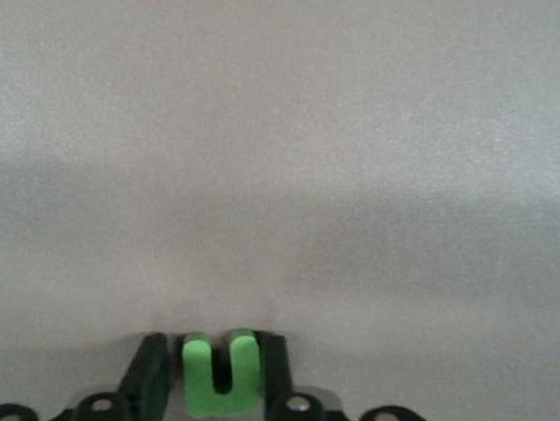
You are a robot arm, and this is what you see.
measured depth of point (320, 362) (inches): 6
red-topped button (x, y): Red-topped button not found
the small flat green letter depth estimate (inches): 6
